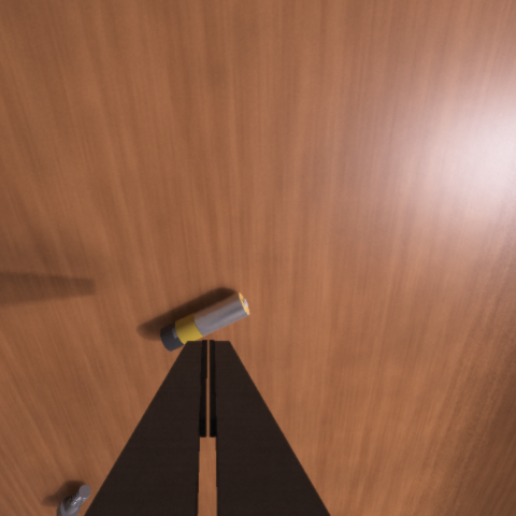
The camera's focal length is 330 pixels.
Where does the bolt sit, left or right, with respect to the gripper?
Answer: left
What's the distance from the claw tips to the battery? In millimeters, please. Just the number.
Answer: 42
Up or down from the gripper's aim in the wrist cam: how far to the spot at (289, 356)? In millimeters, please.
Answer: 53 down
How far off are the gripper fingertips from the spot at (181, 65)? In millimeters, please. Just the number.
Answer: 117
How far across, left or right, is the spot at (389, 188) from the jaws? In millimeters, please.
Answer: 90 to the right
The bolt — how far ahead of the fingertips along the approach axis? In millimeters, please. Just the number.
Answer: 43
